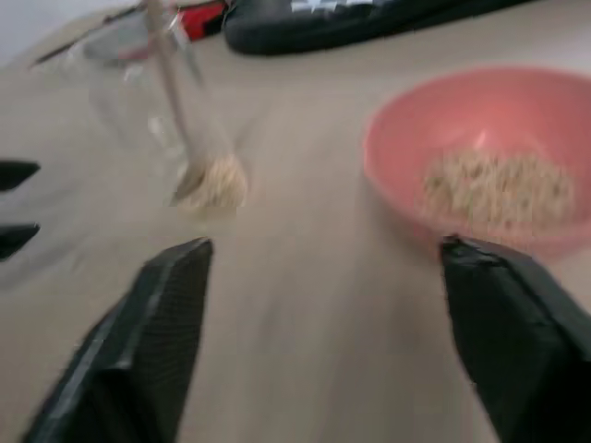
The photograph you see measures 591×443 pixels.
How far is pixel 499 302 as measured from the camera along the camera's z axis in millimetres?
69

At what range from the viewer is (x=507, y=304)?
0.067 m

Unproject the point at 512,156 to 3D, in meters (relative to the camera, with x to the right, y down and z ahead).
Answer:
(0.120, -0.036, 0.197)

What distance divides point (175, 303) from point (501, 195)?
172 mm

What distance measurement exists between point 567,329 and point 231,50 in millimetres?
471

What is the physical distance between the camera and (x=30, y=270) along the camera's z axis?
262mm

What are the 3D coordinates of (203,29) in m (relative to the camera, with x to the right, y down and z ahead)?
(-0.120, -0.266, 0.497)

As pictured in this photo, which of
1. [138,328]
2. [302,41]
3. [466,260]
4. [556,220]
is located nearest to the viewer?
[138,328]

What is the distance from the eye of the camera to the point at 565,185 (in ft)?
0.578

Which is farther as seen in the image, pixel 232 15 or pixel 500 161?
pixel 232 15

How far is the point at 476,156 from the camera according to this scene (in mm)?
199

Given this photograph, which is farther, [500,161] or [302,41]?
[302,41]

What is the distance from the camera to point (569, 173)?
0.179m

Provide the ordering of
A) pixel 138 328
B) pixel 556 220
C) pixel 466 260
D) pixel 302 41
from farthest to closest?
1. pixel 302 41
2. pixel 556 220
3. pixel 466 260
4. pixel 138 328

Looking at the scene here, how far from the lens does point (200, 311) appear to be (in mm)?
92

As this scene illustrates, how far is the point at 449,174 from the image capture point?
19.8 centimetres

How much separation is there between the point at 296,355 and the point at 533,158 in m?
0.159

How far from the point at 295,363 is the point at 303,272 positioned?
52mm

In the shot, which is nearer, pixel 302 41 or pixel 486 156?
pixel 486 156

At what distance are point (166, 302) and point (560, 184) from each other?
0.634 feet

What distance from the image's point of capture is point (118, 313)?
6.4 cm

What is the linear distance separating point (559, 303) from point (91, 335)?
0.081 meters

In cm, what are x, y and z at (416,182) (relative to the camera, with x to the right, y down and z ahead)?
(6.9, -2.2, 20.1)
